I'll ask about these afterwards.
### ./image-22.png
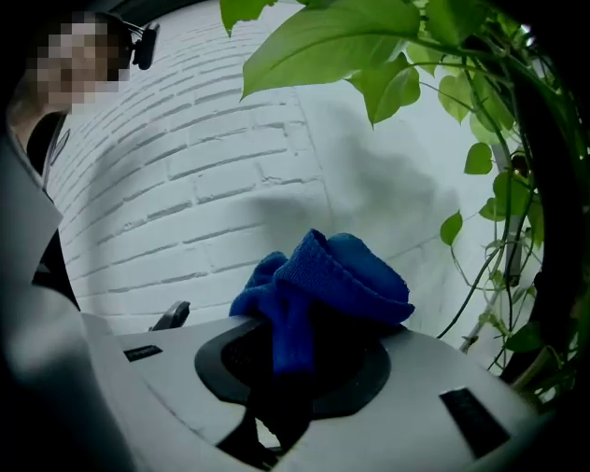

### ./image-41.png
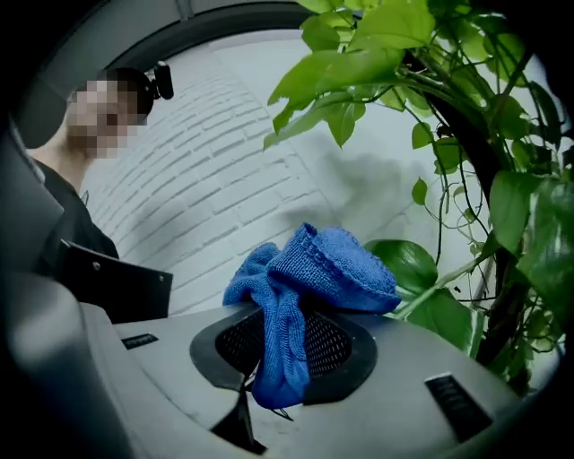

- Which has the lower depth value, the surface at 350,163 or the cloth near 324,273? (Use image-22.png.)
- The cloth near 324,273.
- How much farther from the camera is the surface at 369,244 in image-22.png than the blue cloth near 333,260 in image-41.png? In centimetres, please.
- 21.5cm.
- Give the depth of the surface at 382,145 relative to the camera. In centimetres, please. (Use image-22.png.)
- About 28.6cm.
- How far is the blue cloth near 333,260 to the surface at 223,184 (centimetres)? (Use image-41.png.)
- About 40.5cm.
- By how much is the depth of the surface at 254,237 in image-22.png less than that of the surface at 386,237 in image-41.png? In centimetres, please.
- 14.1cm.
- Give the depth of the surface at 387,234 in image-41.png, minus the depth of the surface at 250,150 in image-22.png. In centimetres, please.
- 15.0cm.
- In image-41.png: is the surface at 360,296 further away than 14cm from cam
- No.
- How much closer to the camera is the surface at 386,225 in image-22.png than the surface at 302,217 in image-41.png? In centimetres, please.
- 8.8cm.
